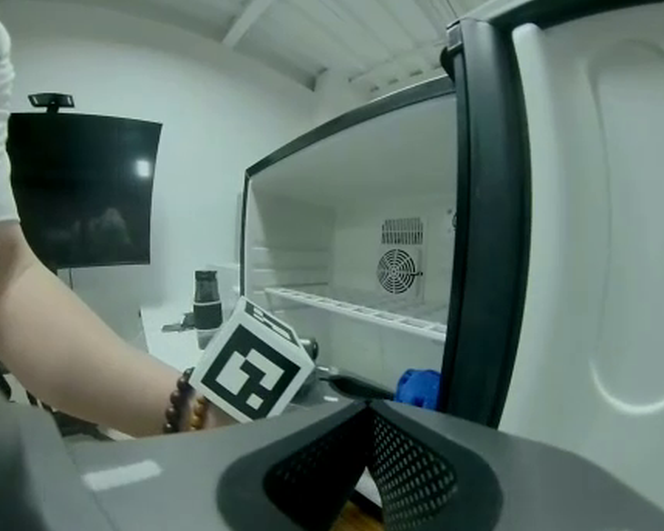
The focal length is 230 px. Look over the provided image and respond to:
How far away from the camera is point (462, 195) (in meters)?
0.102

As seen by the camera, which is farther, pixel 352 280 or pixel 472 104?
pixel 352 280

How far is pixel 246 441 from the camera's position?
0.064 metres

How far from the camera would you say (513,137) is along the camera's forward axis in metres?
0.074

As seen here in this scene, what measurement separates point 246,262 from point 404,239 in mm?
290

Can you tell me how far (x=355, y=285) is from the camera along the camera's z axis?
1.635 ft

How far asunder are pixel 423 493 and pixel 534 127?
0.138m

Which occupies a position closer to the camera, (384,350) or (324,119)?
(384,350)

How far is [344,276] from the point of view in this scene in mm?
522

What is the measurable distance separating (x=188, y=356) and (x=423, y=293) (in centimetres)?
70.6

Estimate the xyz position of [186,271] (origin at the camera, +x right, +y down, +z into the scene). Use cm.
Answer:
(-100.4, 2.9, 152.7)

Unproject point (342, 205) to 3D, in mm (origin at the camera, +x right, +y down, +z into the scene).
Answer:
(22, -134, 517)

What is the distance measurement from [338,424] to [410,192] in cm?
38.1

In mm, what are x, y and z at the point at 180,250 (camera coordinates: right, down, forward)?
(-1034, -117, 1501)

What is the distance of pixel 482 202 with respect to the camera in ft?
0.290

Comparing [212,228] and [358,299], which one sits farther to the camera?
[212,228]

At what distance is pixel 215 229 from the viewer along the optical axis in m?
1.662

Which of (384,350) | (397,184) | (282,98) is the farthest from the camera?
(282,98)

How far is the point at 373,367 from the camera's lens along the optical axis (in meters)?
0.461

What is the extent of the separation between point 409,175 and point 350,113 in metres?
0.129

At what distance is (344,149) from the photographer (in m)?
0.263

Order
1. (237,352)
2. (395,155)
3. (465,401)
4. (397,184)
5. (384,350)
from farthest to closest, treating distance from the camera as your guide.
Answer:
1. (384,350)
2. (397,184)
3. (395,155)
4. (237,352)
5. (465,401)

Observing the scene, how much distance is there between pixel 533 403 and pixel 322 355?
0.522 m
